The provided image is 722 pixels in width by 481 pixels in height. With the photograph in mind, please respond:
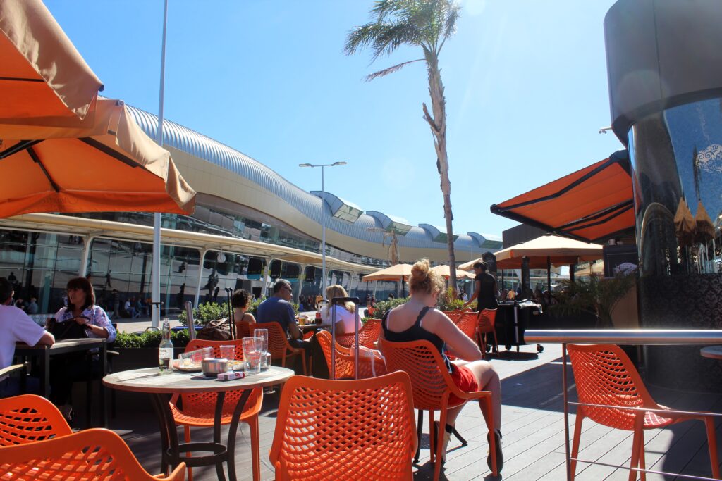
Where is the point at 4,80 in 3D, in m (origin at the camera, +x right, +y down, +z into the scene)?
(-1.79, -0.80, 2.59)

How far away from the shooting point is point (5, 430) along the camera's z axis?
6.39 feet

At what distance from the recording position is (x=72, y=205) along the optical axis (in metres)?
5.42

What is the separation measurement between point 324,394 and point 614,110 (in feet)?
20.4

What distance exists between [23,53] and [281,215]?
4163cm

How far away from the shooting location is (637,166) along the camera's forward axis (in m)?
6.38

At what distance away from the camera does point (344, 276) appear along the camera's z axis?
5528cm

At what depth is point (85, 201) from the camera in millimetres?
5371

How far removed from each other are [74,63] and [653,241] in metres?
6.12

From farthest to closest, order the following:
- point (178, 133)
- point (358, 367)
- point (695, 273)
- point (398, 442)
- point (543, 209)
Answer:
point (178, 133), point (543, 209), point (695, 273), point (358, 367), point (398, 442)

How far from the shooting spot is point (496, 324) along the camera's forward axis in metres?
10.6

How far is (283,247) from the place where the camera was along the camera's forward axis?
116 ft

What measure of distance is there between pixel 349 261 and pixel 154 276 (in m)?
46.7

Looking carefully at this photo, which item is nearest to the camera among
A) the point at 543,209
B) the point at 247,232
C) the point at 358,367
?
the point at 358,367

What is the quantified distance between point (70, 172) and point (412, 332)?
3647 mm

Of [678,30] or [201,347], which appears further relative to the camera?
[678,30]

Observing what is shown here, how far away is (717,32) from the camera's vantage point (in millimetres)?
5551

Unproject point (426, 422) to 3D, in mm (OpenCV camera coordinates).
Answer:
(658, 1821, 5148)

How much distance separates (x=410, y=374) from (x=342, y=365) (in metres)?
0.79

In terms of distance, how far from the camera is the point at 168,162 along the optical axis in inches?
175

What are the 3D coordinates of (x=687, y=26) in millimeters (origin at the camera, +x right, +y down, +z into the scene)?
(3591, -2355, 5672)

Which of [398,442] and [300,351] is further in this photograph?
[300,351]

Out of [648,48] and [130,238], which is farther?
[130,238]
